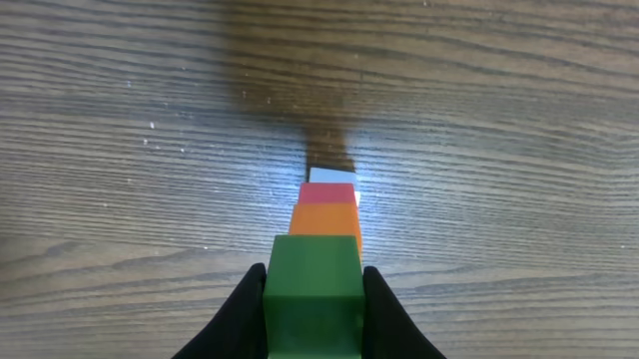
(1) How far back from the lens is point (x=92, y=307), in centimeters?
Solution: 22.7 centimeters
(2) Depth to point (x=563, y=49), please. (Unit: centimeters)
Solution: 15.8 centimeters
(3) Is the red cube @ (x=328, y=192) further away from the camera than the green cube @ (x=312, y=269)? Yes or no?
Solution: yes
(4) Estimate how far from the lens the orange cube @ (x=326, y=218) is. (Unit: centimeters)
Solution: 12.1 centimeters
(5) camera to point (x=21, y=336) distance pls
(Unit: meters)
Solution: 0.238 meters
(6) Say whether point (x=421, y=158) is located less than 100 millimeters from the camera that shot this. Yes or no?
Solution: no
